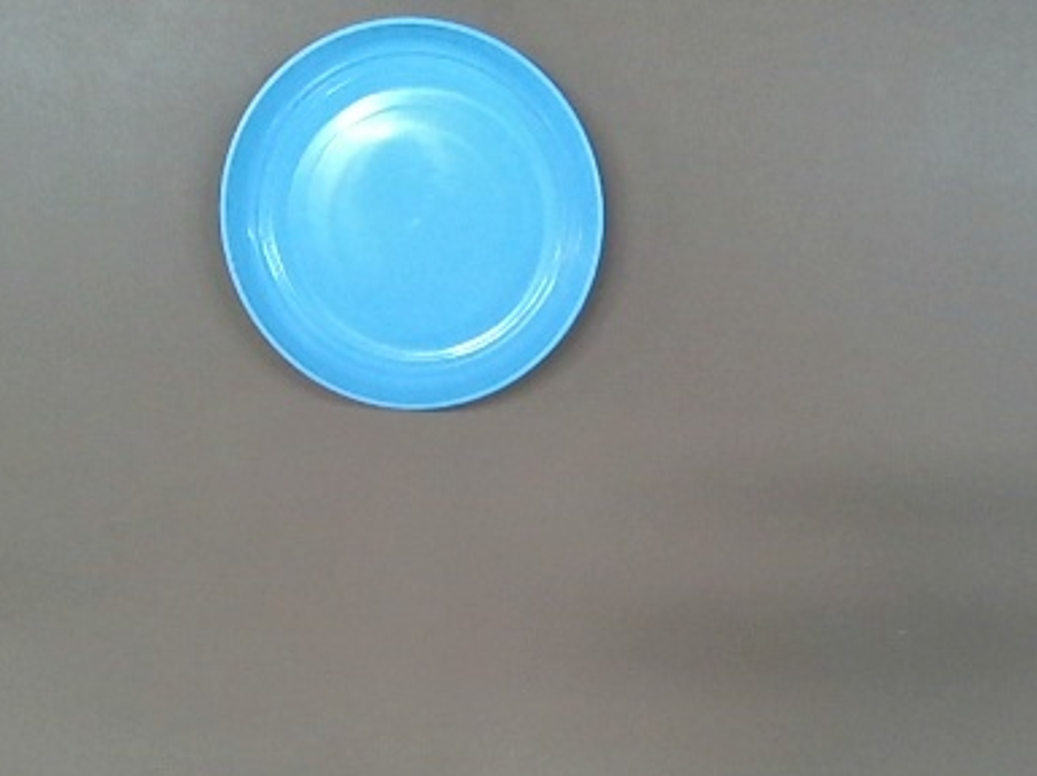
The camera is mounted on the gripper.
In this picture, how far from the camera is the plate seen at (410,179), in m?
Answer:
About 0.551 meters from the camera.
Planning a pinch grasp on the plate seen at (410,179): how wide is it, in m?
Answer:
Probably around 0.198 meters.
